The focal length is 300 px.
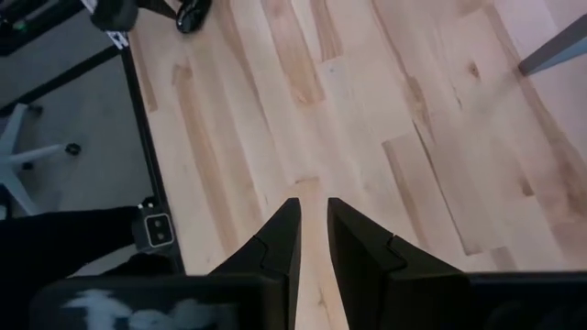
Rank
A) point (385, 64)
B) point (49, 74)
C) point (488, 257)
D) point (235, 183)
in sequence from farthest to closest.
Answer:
point (49, 74), point (235, 183), point (385, 64), point (488, 257)

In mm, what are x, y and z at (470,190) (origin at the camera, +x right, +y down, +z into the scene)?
(204, 32, 340)

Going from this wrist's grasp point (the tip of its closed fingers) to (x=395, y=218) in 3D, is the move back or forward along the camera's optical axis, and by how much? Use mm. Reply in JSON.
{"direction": "forward", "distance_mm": 251}

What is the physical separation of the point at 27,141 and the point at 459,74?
2130 mm

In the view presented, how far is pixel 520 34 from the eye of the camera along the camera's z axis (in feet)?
1.108

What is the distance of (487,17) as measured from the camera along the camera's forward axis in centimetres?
34.9

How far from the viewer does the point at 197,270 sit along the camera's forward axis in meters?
0.426

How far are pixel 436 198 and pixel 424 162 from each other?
0.144ft

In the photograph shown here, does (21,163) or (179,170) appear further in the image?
(21,163)

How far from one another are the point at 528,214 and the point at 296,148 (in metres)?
0.274

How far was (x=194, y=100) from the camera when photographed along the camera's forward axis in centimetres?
45.0

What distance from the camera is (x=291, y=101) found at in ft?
1.338

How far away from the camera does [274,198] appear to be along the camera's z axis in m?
0.404

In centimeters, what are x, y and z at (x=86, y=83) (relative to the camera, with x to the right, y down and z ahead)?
(-104.8, -40.1, 151.3)

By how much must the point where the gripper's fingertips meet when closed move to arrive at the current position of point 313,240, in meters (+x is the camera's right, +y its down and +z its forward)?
(0.017, 0.082, 0.276)

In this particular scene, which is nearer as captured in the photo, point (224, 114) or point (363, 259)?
point (363, 259)

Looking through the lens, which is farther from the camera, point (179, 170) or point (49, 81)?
point (49, 81)

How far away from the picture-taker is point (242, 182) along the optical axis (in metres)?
0.418

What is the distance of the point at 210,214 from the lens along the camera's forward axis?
1.405 ft

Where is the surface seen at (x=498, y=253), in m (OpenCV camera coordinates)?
(0.229, 0.101, 0.328)

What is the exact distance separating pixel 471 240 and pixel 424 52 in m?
0.229

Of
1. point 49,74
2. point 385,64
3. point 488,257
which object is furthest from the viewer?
point 49,74

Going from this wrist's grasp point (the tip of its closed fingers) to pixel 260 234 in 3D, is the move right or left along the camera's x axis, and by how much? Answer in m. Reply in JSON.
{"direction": "left", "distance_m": 0.018}

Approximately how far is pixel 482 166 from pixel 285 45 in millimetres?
292

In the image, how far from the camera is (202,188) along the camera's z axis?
1.428 ft

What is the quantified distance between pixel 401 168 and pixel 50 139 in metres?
1.912

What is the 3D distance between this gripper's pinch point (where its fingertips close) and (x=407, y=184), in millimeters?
281
